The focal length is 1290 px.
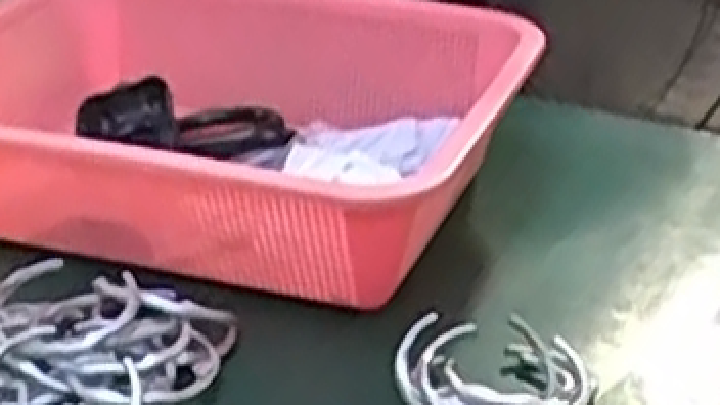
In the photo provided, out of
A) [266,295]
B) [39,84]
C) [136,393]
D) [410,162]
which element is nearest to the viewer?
[136,393]

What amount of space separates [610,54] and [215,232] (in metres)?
0.40

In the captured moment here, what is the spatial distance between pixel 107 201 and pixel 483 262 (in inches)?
6.96

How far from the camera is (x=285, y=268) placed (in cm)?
57.3

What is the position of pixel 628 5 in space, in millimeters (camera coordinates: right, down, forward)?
(175, -128, 846)

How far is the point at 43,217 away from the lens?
23.88 inches

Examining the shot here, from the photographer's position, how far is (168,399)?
0.51m

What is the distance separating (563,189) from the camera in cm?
66.0

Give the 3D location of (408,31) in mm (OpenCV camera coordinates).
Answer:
(25, -89, 683)

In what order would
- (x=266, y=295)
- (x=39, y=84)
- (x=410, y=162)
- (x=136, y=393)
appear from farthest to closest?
(x=39, y=84) → (x=410, y=162) → (x=266, y=295) → (x=136, y=393)

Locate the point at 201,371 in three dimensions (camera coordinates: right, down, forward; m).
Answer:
(-0.064, 0.068, 0.522)

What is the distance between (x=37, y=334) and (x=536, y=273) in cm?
22.7

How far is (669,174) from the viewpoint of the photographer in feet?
2.19

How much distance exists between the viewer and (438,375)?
50.9cm

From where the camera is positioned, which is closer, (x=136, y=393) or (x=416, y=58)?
(x=136, y=393)

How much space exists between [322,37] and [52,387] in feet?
0.91

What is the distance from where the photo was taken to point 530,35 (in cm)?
64.2

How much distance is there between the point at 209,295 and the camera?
59.0 cm

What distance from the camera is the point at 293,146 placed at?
0.65m

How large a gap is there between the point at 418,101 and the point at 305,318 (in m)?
0.17

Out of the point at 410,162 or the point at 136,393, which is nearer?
the point at 136,393

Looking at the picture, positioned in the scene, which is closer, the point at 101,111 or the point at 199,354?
the point at 199,354

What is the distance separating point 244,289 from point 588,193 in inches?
7.29
